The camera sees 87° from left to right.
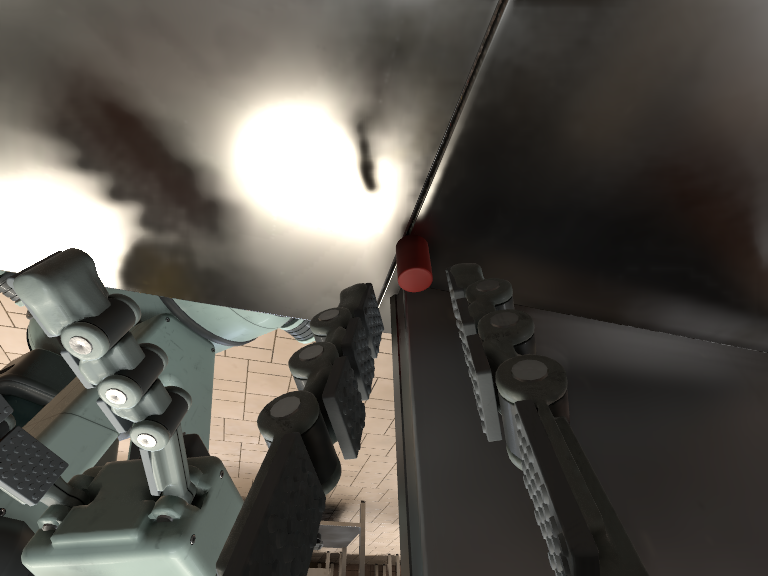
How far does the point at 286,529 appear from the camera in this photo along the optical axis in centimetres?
7.8

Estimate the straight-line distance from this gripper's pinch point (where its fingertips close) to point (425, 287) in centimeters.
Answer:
5.1

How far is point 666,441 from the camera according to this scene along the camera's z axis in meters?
0.203

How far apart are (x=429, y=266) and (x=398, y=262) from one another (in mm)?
16

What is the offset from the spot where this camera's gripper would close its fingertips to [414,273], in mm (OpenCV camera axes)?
(4, -19, 42)

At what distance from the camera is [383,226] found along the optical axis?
20.1 cm

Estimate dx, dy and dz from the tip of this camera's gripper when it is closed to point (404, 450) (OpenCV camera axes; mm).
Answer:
(-2, 58, 24)

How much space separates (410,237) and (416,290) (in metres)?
0.027

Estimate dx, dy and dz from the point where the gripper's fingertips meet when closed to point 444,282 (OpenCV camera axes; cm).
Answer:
(2.4, -1.5, 8.2)

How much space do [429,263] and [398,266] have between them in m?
0.015

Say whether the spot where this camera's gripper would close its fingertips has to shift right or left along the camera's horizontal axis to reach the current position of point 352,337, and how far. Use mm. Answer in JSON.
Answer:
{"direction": "left", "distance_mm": 21}

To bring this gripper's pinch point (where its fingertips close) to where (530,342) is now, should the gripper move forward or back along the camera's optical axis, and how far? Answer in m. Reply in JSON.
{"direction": "back", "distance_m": 0.042}

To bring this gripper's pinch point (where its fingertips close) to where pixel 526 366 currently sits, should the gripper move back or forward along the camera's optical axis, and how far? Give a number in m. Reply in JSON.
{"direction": "back", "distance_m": 0.059}

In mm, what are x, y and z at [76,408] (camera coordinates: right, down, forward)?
(-374, 147, 489)

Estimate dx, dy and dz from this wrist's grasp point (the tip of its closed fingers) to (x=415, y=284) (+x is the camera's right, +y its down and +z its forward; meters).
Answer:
(0.004, -0.014, 0.047)

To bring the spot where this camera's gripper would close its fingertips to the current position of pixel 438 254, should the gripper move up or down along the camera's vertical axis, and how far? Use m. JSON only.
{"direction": "up", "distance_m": 0.030}

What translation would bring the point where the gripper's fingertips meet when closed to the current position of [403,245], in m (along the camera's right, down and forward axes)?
(-0.001, -0.034, 0.053)

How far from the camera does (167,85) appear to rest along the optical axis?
0.499ft

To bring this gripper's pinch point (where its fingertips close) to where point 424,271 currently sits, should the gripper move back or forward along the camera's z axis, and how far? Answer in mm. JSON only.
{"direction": "forward", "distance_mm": 41}

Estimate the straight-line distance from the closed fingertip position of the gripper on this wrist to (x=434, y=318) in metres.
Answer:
0.069
